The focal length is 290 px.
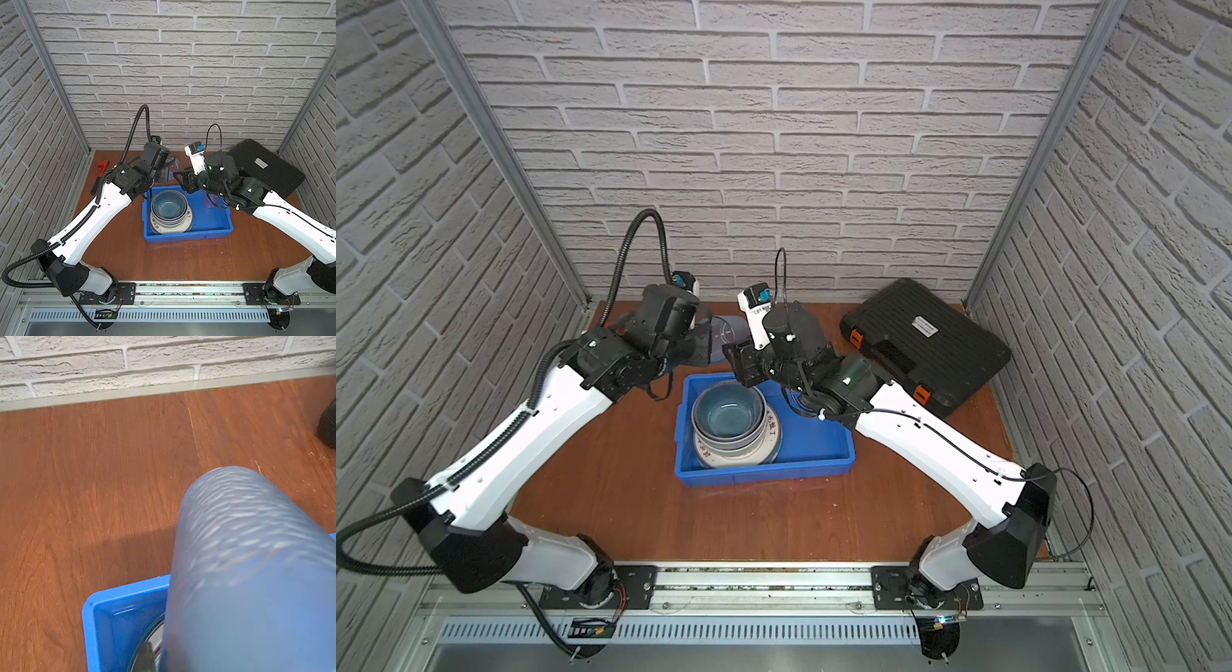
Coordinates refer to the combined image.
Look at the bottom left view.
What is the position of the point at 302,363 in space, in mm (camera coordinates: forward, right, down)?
(584, 275, -269)

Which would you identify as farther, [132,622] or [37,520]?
[37,520]

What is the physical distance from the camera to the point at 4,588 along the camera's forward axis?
0.407 metres

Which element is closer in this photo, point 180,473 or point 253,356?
point 180,473

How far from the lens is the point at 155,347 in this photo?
50.3cm

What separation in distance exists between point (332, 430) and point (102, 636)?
442mm

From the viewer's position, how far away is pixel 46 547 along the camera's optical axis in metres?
0.429

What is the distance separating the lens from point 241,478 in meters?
0.151

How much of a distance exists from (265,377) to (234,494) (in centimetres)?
53.2

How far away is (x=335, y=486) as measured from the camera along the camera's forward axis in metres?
0.474

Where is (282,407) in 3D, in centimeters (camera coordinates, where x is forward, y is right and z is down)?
(53.2, 21.3, -16.8)

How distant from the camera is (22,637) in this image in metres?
0.386

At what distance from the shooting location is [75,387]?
548 millimetres

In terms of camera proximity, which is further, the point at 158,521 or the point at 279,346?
the point at 279,346

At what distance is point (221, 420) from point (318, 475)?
18.6 centimetres

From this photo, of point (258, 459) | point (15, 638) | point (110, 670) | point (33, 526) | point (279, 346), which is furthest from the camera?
point (279, 346)

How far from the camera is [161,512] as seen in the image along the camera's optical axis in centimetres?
45.3

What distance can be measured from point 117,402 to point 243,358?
0.257m

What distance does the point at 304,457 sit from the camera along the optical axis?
0.494m

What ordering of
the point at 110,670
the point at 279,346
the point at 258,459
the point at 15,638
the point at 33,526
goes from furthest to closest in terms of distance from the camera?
the point at 279,346, the point at 258,459, the point at 33,526, the point at 15,638, the point at 110,670

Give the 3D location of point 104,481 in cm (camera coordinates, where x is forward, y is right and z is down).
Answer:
(47.1, -10.4, -3.5)

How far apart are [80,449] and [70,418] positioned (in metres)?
0.069

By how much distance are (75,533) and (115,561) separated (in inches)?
2.91
